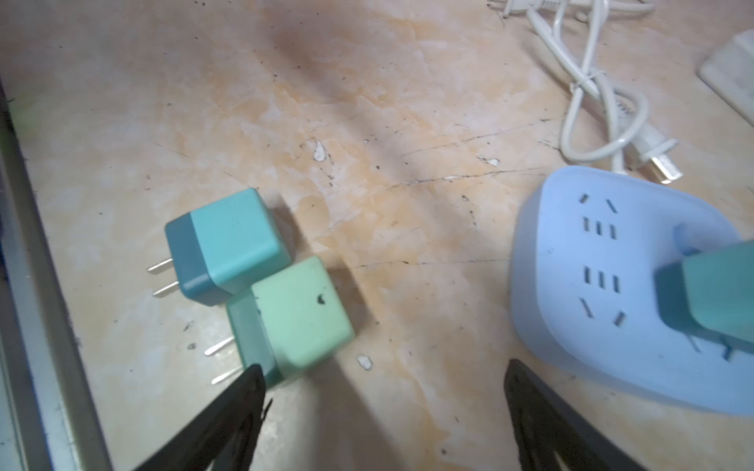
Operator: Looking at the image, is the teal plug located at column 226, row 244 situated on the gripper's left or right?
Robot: Left.
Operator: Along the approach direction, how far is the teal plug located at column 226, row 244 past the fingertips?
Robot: 1.8 inches.
